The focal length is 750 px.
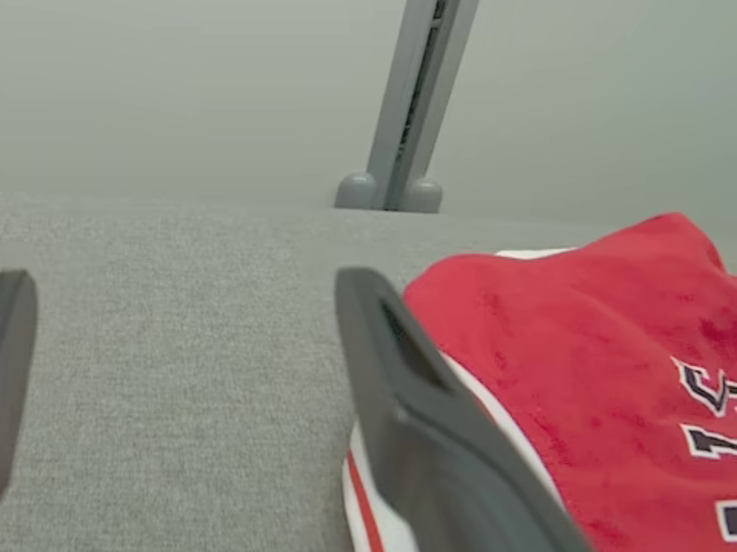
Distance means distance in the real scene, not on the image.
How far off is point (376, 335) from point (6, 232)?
0.321 m

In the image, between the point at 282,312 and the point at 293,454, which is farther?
the point at 282,312

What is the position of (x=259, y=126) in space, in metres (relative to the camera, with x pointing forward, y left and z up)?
(0.740, 0.106, 0.148)

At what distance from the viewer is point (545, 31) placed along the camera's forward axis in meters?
0.756

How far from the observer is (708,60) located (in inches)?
32.14

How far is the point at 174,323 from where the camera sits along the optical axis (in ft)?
1.027

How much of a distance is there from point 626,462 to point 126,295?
20.2cm

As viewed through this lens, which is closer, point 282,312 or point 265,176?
point 282,312

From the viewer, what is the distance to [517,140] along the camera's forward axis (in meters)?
0.816

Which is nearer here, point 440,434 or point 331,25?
point 440,434

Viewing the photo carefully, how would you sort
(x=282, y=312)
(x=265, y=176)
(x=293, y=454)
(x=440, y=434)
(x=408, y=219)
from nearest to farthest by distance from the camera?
1. (x=440, y=434)
2. (x=293, y=454)
3. (x=282, y=312)
4. (x=408, y=219)
5. (x=265, y=176)

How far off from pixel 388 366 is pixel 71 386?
21.1 cm

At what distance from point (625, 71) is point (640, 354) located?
0.567 m

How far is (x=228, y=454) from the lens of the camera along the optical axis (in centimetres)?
25.6

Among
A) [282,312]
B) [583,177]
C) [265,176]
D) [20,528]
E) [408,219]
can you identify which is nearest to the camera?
[20,528]

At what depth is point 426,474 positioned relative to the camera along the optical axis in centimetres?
8.0

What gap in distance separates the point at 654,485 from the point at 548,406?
0.040 metres

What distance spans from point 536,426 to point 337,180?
0.556 m

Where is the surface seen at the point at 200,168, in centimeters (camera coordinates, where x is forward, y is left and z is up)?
(75.0, 16.7, 10.9)

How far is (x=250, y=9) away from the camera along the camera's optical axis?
0.674 metres

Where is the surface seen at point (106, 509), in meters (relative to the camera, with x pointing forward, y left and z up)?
(0.226, 0.080, -0.073)

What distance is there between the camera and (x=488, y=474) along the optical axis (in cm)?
7.7

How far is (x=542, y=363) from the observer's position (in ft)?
0.939
